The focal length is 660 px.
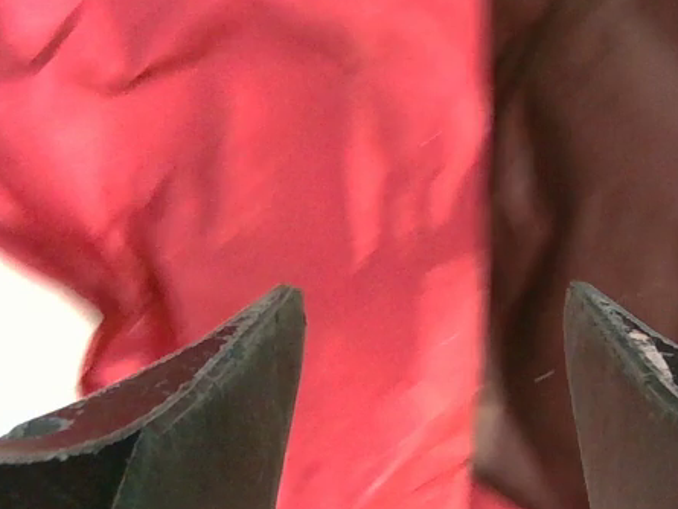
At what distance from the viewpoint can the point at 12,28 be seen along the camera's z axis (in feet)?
0.793

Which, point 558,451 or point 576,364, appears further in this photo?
point 558,451

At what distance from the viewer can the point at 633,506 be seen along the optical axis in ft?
0.300

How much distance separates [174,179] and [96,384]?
0.256 ft

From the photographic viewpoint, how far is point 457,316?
0.235 meters

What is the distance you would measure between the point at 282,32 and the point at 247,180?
0.053 metres

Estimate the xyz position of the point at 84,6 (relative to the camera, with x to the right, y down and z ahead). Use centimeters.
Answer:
(-8.6, -8.5, 23.6)

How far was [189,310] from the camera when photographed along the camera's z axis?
9.49 inches

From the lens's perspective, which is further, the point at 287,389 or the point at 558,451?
the point at 558,451

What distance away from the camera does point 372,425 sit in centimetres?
23.1

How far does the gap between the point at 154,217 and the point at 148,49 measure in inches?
2.28

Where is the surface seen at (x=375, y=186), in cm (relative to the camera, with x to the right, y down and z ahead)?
(1.4, -2.4, 23.5)

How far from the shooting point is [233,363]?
0.102 metres

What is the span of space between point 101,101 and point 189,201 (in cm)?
4.6

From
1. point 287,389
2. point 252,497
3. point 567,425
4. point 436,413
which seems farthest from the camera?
point 567,425

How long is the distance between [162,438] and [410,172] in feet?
0.564

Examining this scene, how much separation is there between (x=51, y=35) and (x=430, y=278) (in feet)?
0.512

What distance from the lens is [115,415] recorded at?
8.4 centimetres

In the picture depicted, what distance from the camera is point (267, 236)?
0.781ft

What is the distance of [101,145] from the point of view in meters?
0.240

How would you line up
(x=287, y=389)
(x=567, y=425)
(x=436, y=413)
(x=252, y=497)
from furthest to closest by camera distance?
(x=567, y=425) > (x=436, y=413) > (x=287, y=389) > (x=252, y=497)

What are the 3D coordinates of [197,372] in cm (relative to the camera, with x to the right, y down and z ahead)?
(-1.9, 1.7, 9.8)

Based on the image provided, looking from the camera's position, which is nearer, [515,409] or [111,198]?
[111,198]
